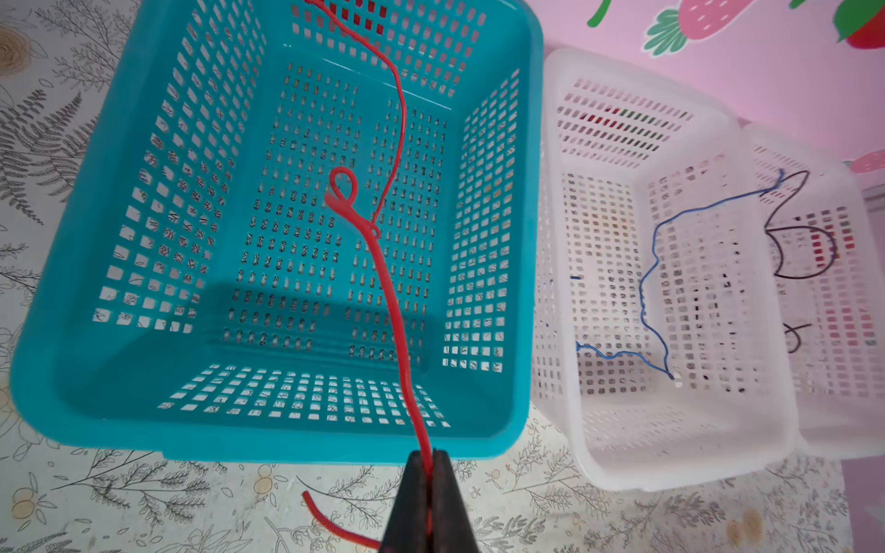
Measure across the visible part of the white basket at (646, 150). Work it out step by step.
Physical size ≈ 36.0 cm
Opposite edges: (662, 488), (672, 83)
Apparent size = √((672 − 662)² + (488 − 83)²) = 405 px
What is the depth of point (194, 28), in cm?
19.6
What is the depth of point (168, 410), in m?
0.157
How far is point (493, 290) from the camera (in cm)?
24.4
